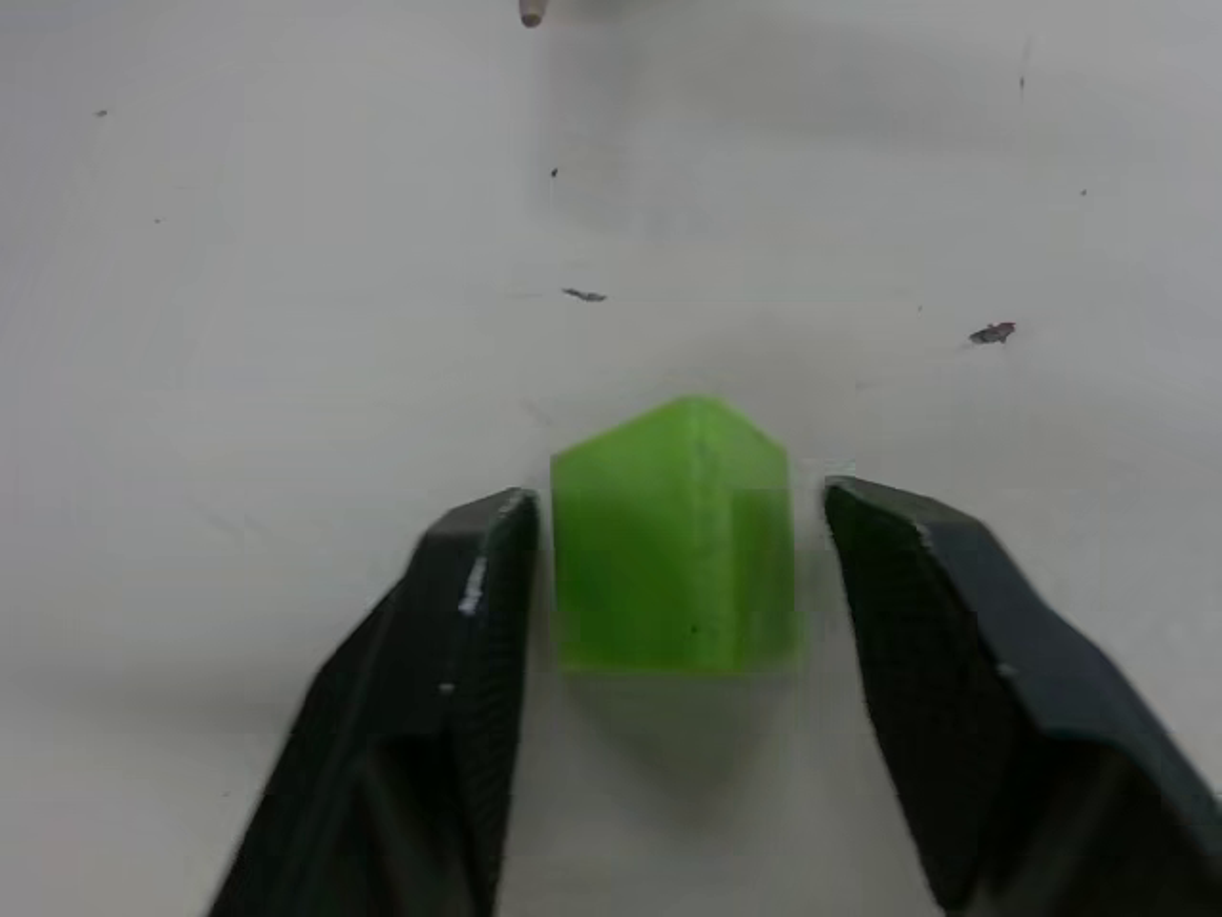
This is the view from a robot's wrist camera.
Input: Grasp planning: width of the lime-green block? Measure in m. Tell me briefly.
Output: 0.031 m wide.
Input: How far from the camera would you say the lime-green block is? Measure in m. Answer in a sentence.
Output: The depth is 0.086 m.
